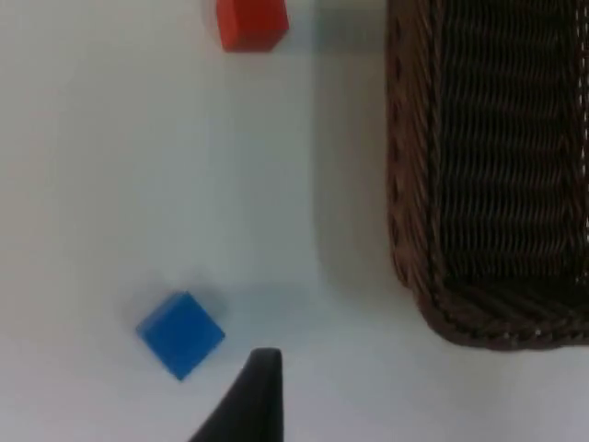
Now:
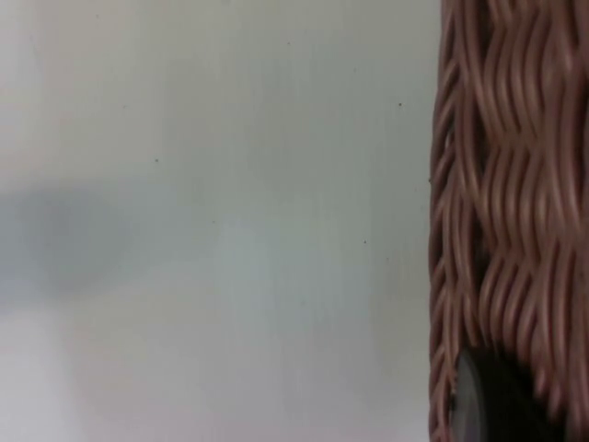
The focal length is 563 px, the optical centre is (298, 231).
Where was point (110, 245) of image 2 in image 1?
[313, 320]
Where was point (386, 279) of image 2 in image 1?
[489, 366]
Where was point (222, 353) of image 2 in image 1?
[376, 407]
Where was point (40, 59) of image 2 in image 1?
[286, 205]
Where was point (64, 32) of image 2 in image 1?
[299, 190]
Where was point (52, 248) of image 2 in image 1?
[281, 318]
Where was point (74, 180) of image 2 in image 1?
[296, 276]
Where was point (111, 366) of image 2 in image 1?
[307, 404]
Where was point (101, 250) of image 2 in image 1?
[307, 322]
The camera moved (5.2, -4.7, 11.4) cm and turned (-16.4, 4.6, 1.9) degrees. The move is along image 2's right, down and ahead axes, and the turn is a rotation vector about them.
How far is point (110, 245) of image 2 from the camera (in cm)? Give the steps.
Same point in image 1: (313, 320)
Lens distortion: small
Corrected for the turn = (313, 320) rotated by (16.4, -4.6, -1.9) degrees = (268, 158)
Parallax in x = 268 - 110 = 158 px
Pixels from centre = 268 - 298 = -30 px
Depth = (focal length * move right - pixels from centre * move ahead) / parallax = (563 * 5.2 - (-30) * 11.4) / 158 = (2927.6 - (-342)) / 158 = 3269.6 / 158 = 20.7 cm
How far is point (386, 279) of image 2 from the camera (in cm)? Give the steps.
Same point in image 1: (489, 366)
Lens distortion: small
Corrected for the turn = (489, 366) rotated by (16.4, -4.6, -1.9) degrees = (437, 196)
Parallax in y = 196 - 279 = -83 px
Pixels from centre = 196 - 231 = -35 px
Depth = (focal length * move down - pixels from centre * move ahead) / parallax = (563 * (-4.7) - (-35) * 11.4) / (-83) = (-2646.1 - (-399)) / (-83) = -2247.1 / (-83) = 27.1 cm
